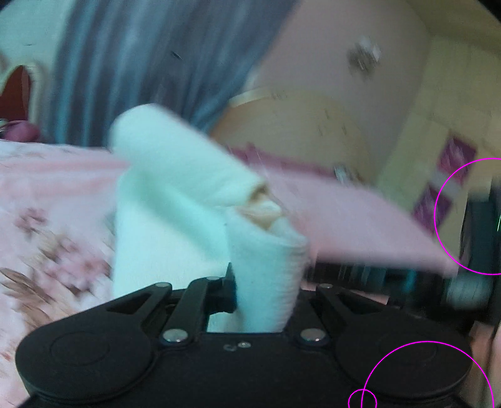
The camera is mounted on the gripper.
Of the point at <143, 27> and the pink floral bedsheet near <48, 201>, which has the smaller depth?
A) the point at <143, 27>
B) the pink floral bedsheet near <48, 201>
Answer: B
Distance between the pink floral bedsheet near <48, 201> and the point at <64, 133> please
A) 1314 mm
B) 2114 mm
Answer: A
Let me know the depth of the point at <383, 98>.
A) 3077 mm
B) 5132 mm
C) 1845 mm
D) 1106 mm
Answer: C
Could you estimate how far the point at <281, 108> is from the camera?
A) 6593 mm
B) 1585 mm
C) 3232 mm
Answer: B
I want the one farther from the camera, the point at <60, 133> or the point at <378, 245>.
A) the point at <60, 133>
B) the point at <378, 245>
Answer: A
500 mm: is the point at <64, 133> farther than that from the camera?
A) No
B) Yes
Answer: B
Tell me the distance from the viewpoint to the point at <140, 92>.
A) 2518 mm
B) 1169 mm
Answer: B
